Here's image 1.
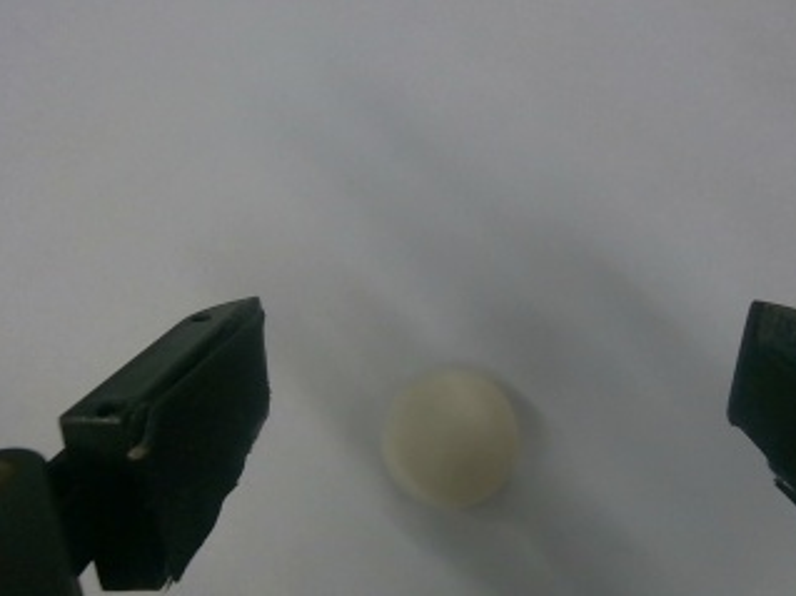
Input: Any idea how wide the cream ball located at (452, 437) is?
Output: About 4.6 centimetres.
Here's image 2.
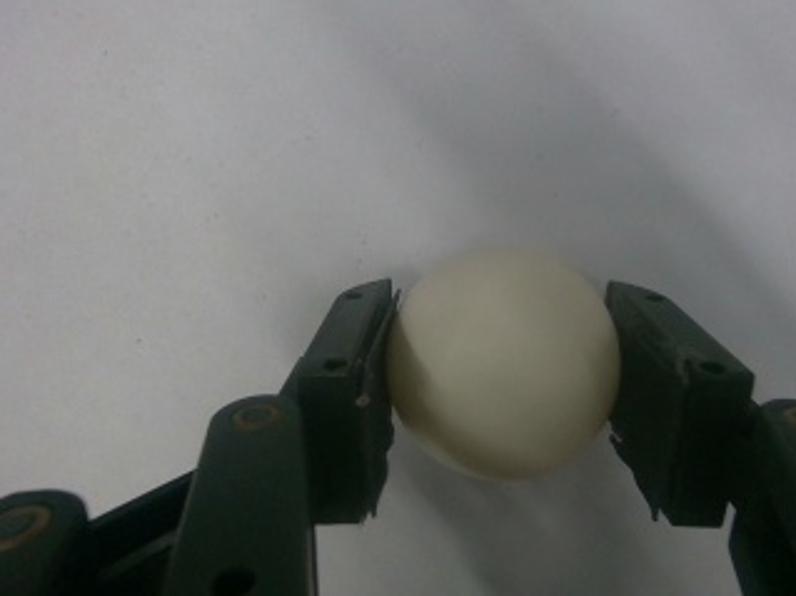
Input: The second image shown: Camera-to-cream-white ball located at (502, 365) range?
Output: About 7.9 centimetres.
